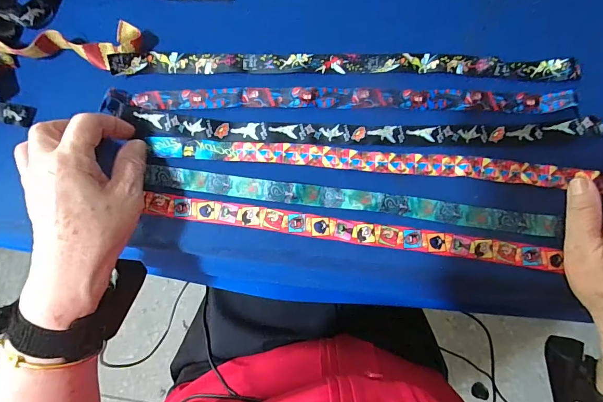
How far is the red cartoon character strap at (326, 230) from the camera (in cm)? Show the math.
Endpoints: (144, 201), (562, 262)
Real size ≈ 39.3 cm
Size in pixels = √((562 − 144)² + (262 − 201)²) = 422 px
Focal length ≈ 340 px
Depth = focal length × real size ÷ size in pixels = 340 × 39.3 ÷ 422 = 31.7 cm
